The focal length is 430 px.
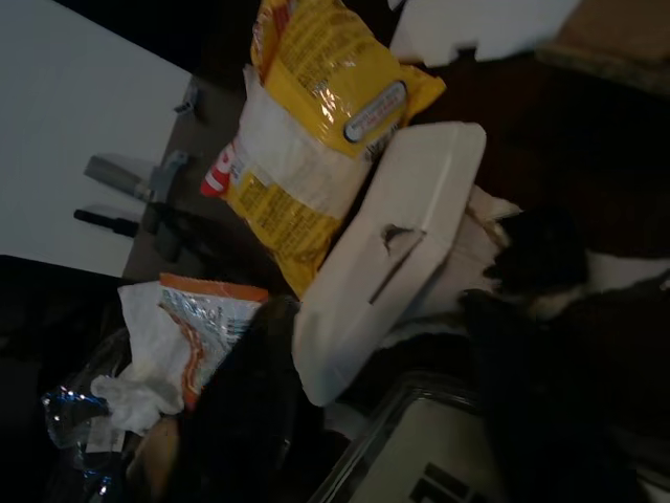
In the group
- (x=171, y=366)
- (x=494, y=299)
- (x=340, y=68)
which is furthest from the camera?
(x=171, y=366)

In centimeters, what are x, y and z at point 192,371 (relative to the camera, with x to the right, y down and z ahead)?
(-7.7, 6.3, 22.0)

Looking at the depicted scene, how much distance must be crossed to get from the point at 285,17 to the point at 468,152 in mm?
99

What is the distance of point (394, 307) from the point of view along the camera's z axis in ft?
0.39

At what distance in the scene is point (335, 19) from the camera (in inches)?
6.35

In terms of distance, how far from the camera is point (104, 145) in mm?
524

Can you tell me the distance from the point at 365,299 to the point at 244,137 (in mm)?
92

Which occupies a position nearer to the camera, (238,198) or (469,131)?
(469,131)

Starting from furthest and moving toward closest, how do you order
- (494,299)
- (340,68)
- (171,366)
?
(171,366) > (340,68) > (494,299)

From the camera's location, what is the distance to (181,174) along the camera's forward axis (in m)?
0.45

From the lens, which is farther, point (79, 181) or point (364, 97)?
point (79, 181)

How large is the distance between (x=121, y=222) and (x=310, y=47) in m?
0.50

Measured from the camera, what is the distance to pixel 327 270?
0.463ft

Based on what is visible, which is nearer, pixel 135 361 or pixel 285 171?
pixel 285 171

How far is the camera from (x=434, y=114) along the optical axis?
0.524ft

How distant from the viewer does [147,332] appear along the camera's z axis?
0.29 metres

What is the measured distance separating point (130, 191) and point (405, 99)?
1.606 ft

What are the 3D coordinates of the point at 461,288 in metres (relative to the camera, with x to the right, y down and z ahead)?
(0.034, 0.011, 0.119)

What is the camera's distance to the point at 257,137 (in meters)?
0.17

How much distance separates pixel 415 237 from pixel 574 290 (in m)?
0.04

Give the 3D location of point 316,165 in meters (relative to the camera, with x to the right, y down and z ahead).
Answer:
(-0.009, -0.033, 0.162)

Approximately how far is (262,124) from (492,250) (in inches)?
3.95

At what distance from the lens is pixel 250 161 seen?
0.17 metres
